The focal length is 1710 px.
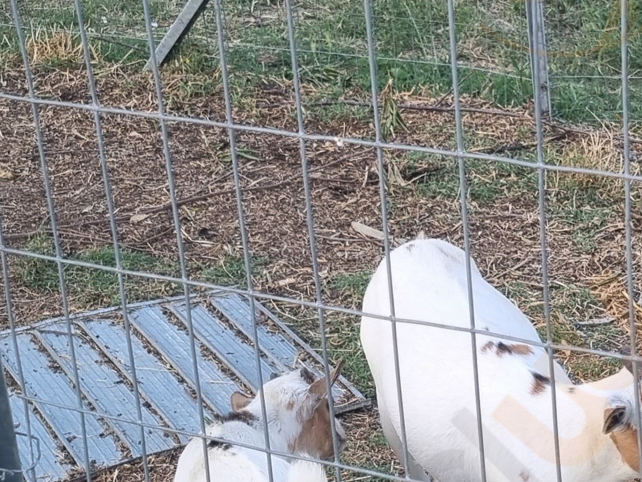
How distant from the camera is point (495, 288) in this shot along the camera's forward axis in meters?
4.82

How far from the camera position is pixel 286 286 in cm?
557

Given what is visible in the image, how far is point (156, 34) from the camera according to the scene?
759 cm

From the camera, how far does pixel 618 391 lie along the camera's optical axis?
10.8 feet

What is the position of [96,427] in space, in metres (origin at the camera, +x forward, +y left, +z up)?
(4.89, 0.61, -0.52)

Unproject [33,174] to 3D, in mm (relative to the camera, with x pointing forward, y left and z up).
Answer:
(6723, 1059, 242)

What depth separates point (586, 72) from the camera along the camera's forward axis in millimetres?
7062

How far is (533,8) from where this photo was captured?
6160 millimetres

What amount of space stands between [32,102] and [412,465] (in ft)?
5.63

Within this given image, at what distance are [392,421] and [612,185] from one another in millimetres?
2586

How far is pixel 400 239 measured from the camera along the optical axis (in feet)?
18.6

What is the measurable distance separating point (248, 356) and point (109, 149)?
6.47 feet

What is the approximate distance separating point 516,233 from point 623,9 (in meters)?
3.89

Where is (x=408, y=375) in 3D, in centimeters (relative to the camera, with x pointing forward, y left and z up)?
(374, -19, -29)

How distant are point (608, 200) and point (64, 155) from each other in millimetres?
2226

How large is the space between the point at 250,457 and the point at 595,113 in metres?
3.54

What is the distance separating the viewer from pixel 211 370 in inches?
198

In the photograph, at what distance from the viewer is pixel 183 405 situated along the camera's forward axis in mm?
4816
